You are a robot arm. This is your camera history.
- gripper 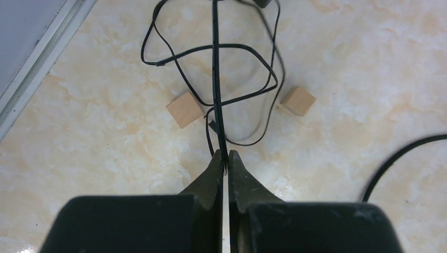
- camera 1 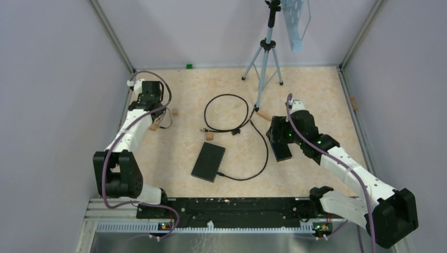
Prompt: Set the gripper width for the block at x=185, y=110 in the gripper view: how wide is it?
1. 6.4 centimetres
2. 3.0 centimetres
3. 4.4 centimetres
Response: 2

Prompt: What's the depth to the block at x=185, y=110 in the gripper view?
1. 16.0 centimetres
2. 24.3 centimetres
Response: 2

